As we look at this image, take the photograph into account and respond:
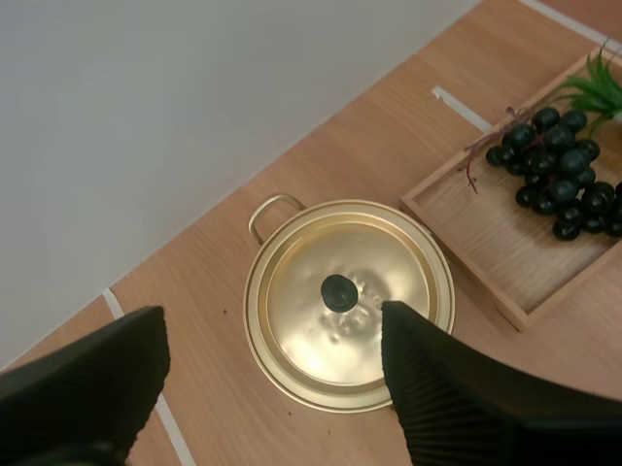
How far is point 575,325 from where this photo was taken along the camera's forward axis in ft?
1.055

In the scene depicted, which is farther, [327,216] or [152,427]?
[152,427]

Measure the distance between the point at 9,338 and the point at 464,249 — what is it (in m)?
0.482

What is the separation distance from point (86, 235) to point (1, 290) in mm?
89

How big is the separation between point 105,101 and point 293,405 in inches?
11.87

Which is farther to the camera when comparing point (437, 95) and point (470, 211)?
point (437, 95)

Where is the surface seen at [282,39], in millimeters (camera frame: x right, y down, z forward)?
(-32, -172, 335)

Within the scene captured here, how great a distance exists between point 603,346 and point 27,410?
38.5cm

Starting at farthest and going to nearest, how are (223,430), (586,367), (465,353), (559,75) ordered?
1. (559,75)
2. (223,430)
3. (586,367)
4. (465,353)

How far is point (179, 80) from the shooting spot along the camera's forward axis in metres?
0.304

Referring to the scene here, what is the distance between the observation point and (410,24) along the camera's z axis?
0.423 meters

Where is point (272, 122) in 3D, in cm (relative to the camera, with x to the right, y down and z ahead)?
(-4.9, -11.7, 40.6)

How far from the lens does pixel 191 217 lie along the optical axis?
0.441 m

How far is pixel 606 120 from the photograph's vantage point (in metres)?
0.339

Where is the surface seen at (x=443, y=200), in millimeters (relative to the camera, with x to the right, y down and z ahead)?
(127, -32, 380)

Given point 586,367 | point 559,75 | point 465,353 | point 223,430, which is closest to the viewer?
point 465,353

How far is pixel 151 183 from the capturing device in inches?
14.39

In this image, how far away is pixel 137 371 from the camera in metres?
0.100

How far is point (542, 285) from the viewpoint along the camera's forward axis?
0.331m

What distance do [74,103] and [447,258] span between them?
0.337 meters

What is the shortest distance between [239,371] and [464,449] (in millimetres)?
340

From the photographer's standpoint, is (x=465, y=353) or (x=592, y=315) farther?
(x=592, y=315)

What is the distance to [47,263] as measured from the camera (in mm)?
360
